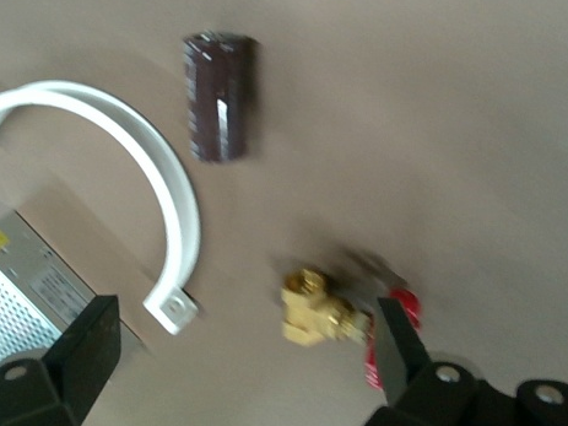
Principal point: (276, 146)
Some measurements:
Relative to the camera, where is the dark brown cylindrical electrolytic capacitor? Axes are x right, y down, z forward; units are cm.
=> (-2.7, -4.2, 22.6)
